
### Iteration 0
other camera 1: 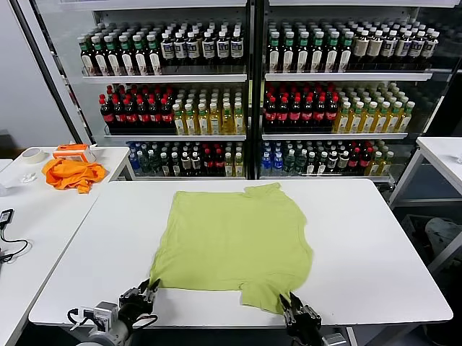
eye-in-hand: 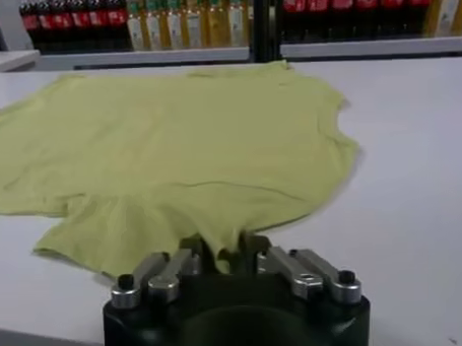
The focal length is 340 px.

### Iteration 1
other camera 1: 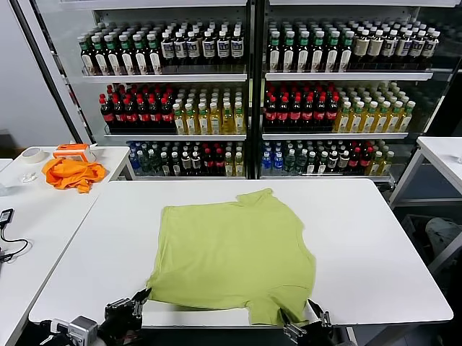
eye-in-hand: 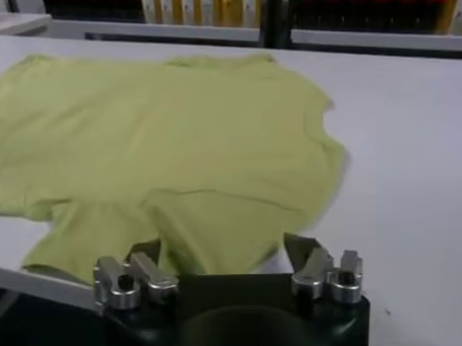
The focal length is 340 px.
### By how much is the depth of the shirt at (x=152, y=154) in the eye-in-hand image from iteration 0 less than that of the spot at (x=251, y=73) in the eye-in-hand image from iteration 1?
17.9 cm.

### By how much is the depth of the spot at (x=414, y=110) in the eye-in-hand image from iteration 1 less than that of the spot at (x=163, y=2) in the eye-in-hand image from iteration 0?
68.6 cm.

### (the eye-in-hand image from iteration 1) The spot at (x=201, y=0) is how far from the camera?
Approx. 112.3 cm.

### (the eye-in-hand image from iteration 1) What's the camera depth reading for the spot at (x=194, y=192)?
Approx. 29.4 cm.

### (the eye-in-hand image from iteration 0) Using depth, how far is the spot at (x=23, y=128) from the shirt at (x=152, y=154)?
Approx. 22.6 cm.

